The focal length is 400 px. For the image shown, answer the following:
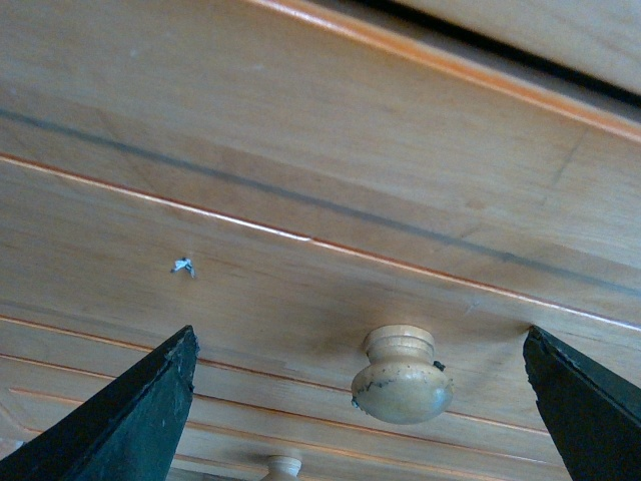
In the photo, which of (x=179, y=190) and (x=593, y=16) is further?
(x=179, y=190)

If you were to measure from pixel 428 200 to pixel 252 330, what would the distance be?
0.063 m

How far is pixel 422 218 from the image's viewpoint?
7.6 centimetres

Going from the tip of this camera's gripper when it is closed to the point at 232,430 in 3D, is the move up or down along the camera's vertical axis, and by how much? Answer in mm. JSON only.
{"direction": "down", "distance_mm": 65}

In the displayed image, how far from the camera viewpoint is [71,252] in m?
0.091

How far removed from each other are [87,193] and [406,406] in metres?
0.083

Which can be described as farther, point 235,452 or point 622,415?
point 235,452

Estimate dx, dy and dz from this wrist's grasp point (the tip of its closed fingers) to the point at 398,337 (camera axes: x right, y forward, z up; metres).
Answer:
(0.012, 0.001, -0.001)

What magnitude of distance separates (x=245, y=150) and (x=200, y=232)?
0.078 ft

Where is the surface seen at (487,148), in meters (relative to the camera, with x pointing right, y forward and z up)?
(0.027, 0.065, 0.016)

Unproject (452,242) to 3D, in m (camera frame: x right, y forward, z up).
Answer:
(0.026, 0.080, 0.001)

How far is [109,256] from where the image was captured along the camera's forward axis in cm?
9.1

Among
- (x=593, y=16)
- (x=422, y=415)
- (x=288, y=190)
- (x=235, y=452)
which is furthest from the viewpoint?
(x=235, y=452)

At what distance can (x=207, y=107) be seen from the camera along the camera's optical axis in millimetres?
62

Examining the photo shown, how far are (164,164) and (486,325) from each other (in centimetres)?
8.3

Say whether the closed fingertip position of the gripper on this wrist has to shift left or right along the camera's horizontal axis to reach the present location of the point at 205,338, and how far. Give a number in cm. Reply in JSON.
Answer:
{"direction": "left", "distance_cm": 4.2}

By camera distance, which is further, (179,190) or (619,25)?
(179,190)

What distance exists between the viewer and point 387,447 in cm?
18.9

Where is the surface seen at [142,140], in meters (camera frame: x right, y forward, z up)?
(-0.030, 0.067, 0.018)

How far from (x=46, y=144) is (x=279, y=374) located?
0.308 ft

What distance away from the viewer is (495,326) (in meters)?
0.101

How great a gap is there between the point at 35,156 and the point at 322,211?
53 mm

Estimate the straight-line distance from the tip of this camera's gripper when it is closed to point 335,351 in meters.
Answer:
0.019

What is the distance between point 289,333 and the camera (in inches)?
4.37

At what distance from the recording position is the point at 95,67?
0.059 m

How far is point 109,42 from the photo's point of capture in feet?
0.185

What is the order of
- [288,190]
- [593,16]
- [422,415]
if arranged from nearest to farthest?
[593,16]
[288,190]
[422,415]
